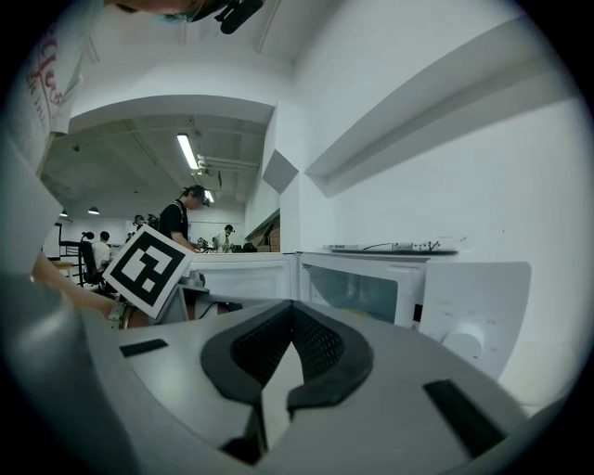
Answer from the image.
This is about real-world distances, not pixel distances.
| the spot at <415, 164> → the spot at <412, 205> length | 15.0 cm |
| the spot at <200, 229> distance from lens | 473.5 cm |
| the spot at <210, 184> camera distance | 379.4 cm |
| farther one between the spot at <415, 164> and the spot at <264, 110> | The spot at <264, 110> |
| the spot at <319, 254> depth from viewpoint | 32.8 cm |
| deeper object, the spot at <412, 205> vs the spot at <341, 249> | The spot at <412, 205> |
